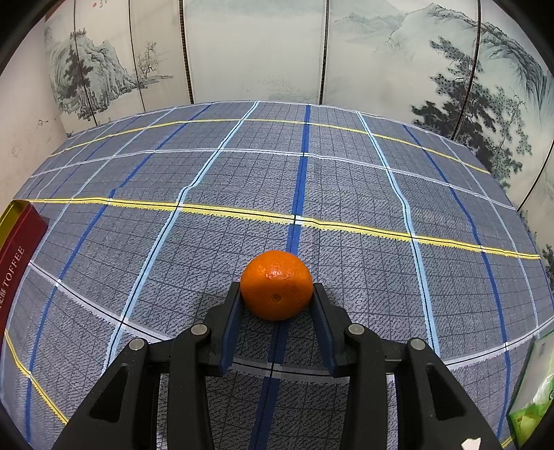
State how much farther from the camera the cloth at (x=346, y=180) is than the orange at (x=276, y=285). In cm, please. -> 10.2 cm
The orange at (x=276, y=285) to the cloth at (x=346, y=180), how far in cm? -> 14.7 cm
does the camera sit more than 30 cm from the point at (x=386, y=212)
Reply YES or NO. -> NO
What's the camera depth reading for the point at (x=122, y=300) in cm? -> 11.8 cm
what's the real distance the point at (x=229, y=341) to the point at (x=404, y=110)
In cm, please. -> 77.5 cm
Please report the distance between the lens and the point at (x=177, y=348). In cm, please. -> 6.3 cm
